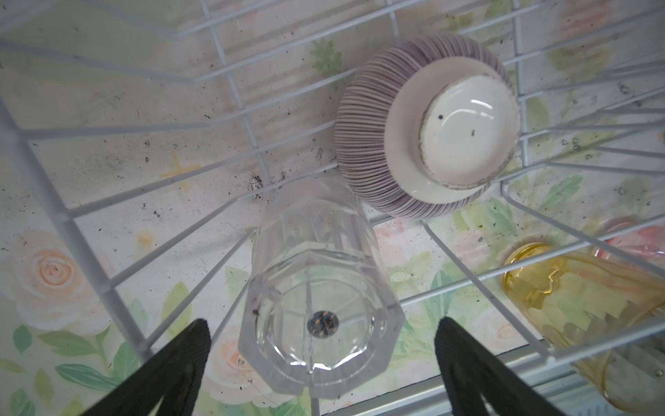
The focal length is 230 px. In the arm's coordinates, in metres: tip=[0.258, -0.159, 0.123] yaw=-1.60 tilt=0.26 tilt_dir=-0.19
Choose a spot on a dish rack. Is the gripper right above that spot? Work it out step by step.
Dish rack: at (546, 358)
Where the gripper would land: (322, 334)
Error right in the picture ≈ 0.102 m
Error up in the picture ≈ -0.019 m
Picture right, in the arm's axes = (cos(yaw), sin(yaw)) = (cos(-1.60), sin(-1.60)) = (-0.029, -1.000)
Picture up, in the arm's axes = (-sin(yaw), cos(yaw)) = (1.000, -0.029)
Move = error right × picture right + error up × picture up = 0.102 × (-0.029, -1.000) + (-0.019) × (1.000, -0.029) = (-0.022, -0.101) m
New position = tip + move = (0.258, -0.159) + (-0.022, -0.101) = (0.236, -0.260) m
Length of the move = √((-0.022)² + (-0.101)²) = 0.103 m
Lined up (within 0.02 m)? 0.103 ≥ 0.02, so no
